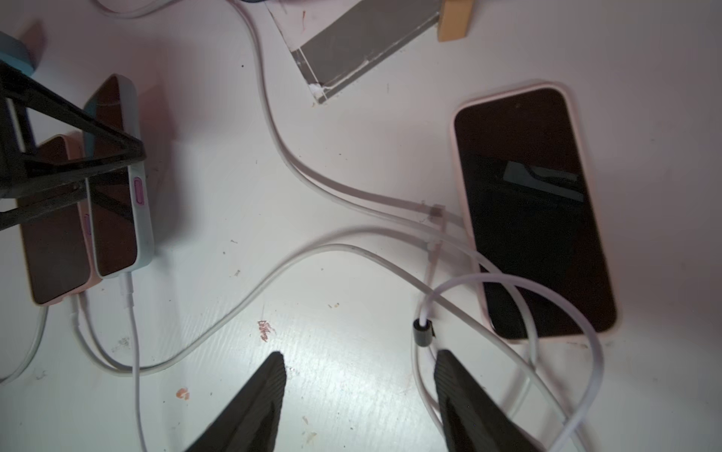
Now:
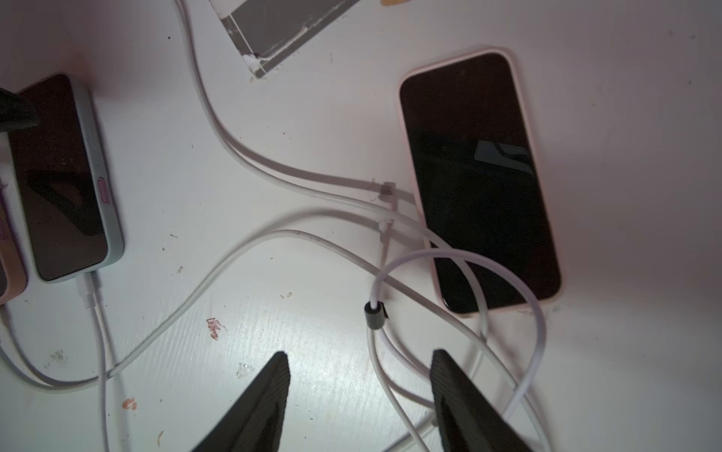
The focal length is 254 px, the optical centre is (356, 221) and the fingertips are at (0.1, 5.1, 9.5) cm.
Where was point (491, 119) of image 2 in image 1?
[544, 149]
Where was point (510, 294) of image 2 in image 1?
[561, 323]
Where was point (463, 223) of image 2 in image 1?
[512, 248]
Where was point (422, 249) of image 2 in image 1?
[472, 273]
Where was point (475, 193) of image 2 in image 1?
[526, 219]
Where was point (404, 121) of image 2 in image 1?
[457, 148]
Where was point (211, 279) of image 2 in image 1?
[265, 284]
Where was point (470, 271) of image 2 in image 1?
[520, 297]
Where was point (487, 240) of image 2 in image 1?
[538, 267]
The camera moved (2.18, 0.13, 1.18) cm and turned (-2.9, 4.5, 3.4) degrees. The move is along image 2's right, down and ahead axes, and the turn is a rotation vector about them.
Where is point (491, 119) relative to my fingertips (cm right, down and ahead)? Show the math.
Same point in image 1: (544, 149)
Lens distortion: small
Without the rotation = (544, 149) rotated by (2.9, -4.5, -3.4) degrees = (513, 129)
Shift in x = 513 − 491 = 22 px
Pixels from centre = 513 − 356 = 157 px
Depth = (focal length × move right − pixels from centre × move ahead) / shift = (254 × 2.18 − 157 × 1.18) / 22 = (553.72 − 185.26) / 22 = 368.46 / 22 = 16.7 cm
Right of the camera ≈ 8.9 cm
Down from the camera ≈ -6.3 cm
Offset = (right, down, depth) − fingertips = (8.9, -6.3, 16.7) − (0.1, 5.1, 9.5) = (8.8, -11.4, 7.2) cm
Is that point where the fingertips would close? no
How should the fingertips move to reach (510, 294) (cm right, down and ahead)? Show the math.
Same point in image 1: (561, 323)
Lens distortion: small
Without the rotation = (561, 323) rotated by (2.9, -4.5, -3.4) degrees = (532, 292)
Shift in x = 532 − 510 = 22 px
Pixels from centre = 532 − 356 = 176 px
Depth = (focal length × move right − pixels from centre × move ahead) / shift = (254 × 2.18 − 176 × 1.18) / 22 = (553.72 − 207.68) / 22 = 346.04 / 22 = 15.7 cm
Right of the camera ≈ 9.6 cm
Down from the camera ≈ 4.2 cm
Offset = (right, down, depth) − fingertips = (9.6, 4.2, 15.7) − (0.1, 5.1, 9.5) = (9.5, -0.9, 6.2) cm
Is that point where the fingertips would close? no
